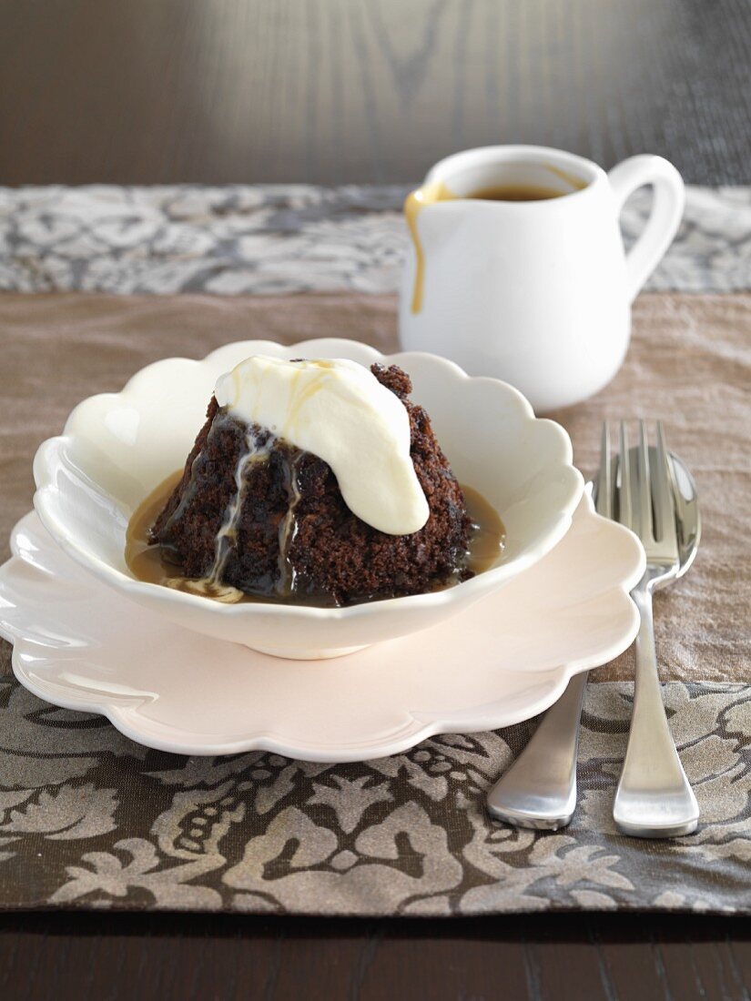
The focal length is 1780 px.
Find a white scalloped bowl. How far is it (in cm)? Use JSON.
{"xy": [170, 427], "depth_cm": 54.3}
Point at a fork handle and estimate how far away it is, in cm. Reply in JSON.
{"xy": [651, 752], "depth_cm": 44.8}
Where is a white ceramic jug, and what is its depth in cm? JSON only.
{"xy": [532, 267], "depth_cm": 58.8}
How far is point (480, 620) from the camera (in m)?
0.482
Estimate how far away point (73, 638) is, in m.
0.478
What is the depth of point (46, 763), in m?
0.456
